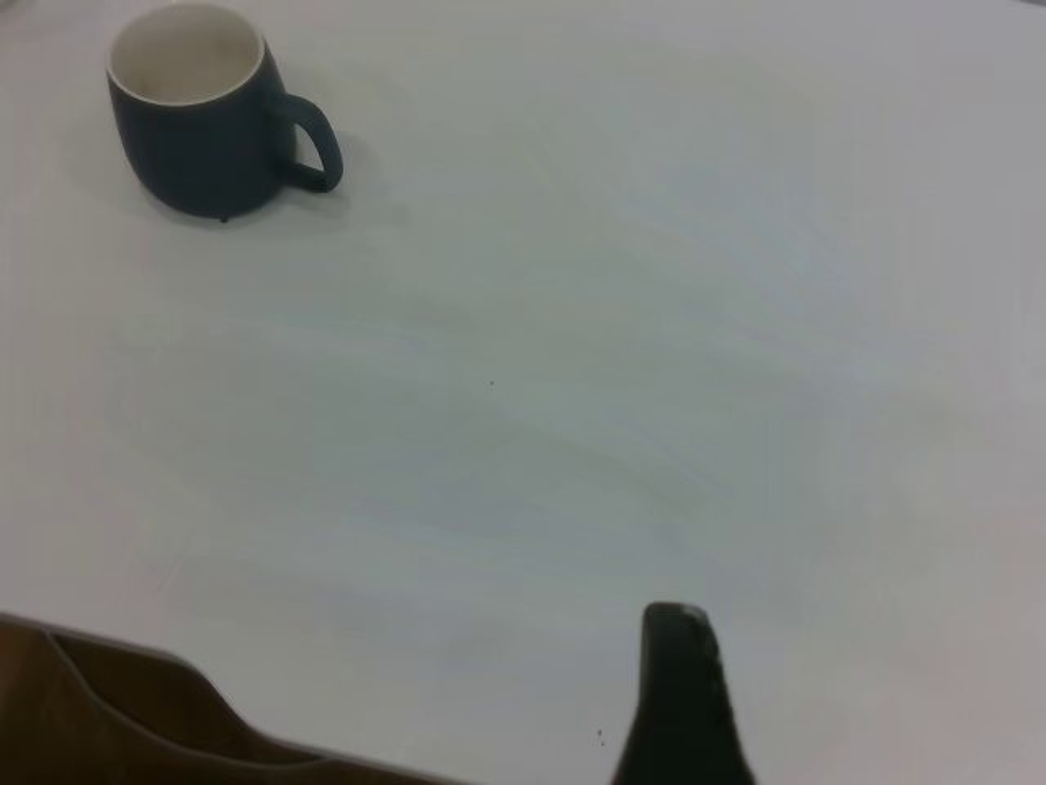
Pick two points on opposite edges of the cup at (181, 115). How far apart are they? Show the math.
Physical span ≈ 8.9 cm
Edge pixels: (120, 132), (283, 89)
Apparent span = √((283 - 120)² + (132 - 89)²) = 169 px
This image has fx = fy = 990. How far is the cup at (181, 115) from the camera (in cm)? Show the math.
Distance from the camera = focal length · physical span / apparent span = 990 · 8.9 / 169 = 52.1 cm
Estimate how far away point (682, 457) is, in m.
0.513
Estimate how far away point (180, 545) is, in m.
0.483
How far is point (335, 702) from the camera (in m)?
0.449
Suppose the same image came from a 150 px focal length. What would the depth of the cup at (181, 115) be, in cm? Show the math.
Distance from the camera = focal length · physical span / apparent span = 150 · 8.9 / 169 = 7.9 cm
